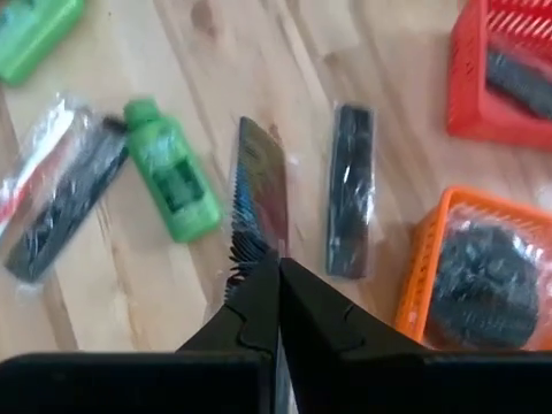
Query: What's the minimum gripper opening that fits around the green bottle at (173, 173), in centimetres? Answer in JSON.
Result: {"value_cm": 3.7}
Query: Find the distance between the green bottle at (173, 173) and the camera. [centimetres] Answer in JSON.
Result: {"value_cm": 23.7}
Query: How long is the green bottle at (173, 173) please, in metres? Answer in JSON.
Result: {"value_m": 0.100}
